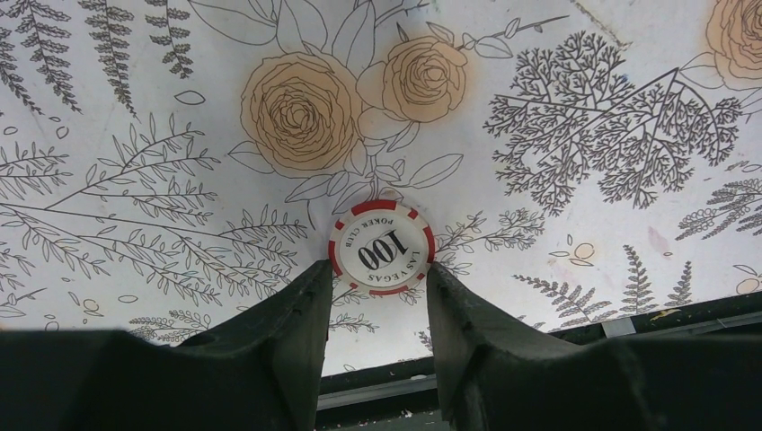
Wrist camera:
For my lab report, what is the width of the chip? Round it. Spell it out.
four centimetres

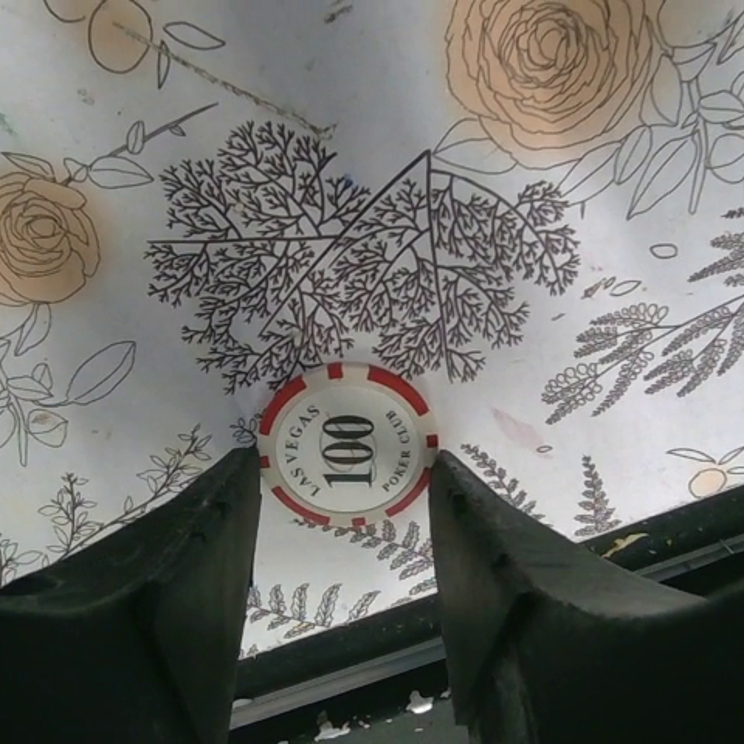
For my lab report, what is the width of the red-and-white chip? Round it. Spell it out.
four centimetres

